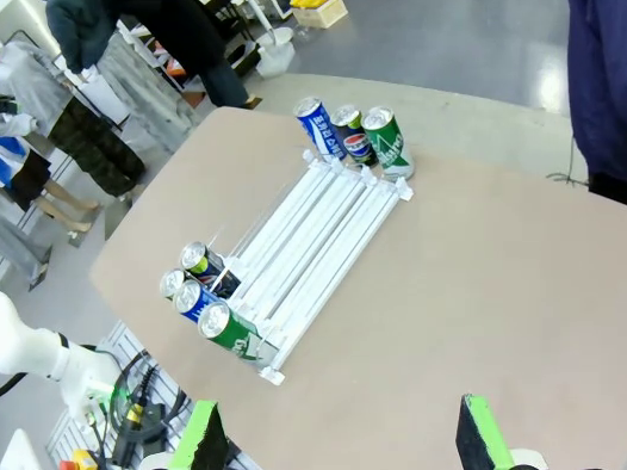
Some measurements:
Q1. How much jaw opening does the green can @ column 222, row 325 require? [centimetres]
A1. Roughly 4.8 cm.

